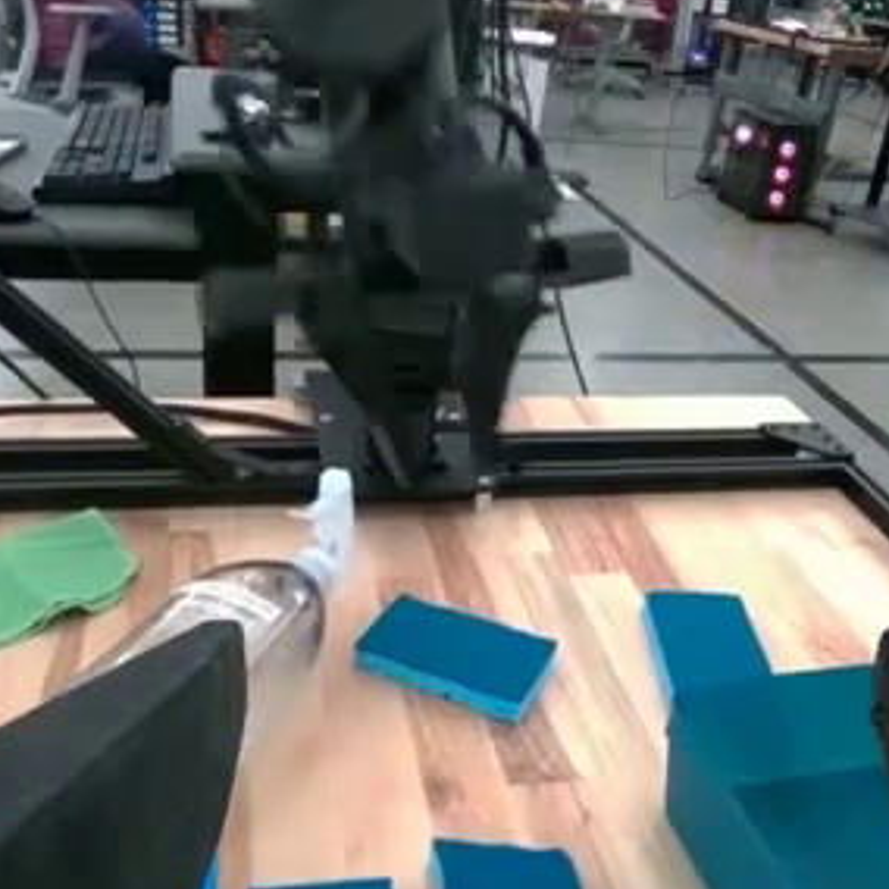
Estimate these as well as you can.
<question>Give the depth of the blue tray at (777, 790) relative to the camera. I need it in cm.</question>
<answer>54.1</answer>
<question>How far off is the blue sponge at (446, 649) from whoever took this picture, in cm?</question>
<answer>60.6</answer>
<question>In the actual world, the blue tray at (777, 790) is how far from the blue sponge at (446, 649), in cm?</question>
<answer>20.0</answer>
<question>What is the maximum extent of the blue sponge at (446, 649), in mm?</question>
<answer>109</answer>
